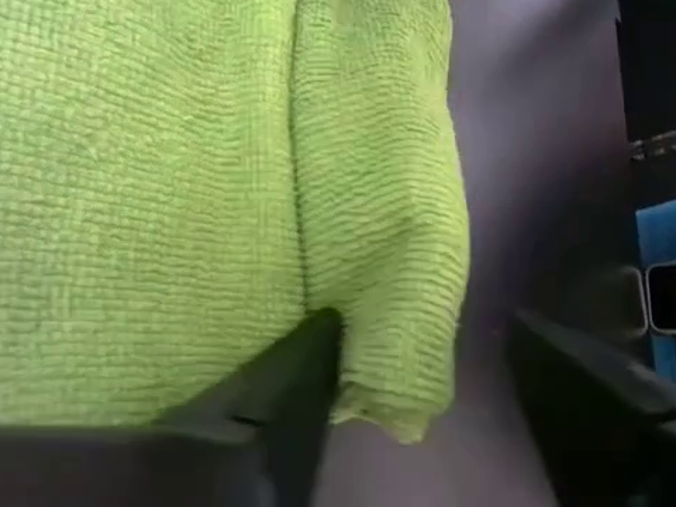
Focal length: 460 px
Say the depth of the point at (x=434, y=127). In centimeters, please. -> Somewhere near 11.7 cm.
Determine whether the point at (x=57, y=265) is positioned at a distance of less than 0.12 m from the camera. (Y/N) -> Y.
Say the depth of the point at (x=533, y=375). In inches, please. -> Somewhere near 3.4 in.
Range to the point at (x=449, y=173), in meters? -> The point at (x=449, y=173) sits about 0.114 m away.
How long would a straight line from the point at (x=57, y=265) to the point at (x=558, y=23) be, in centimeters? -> Around 29.0 cm, point to point.
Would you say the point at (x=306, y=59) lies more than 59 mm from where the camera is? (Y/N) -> Y.
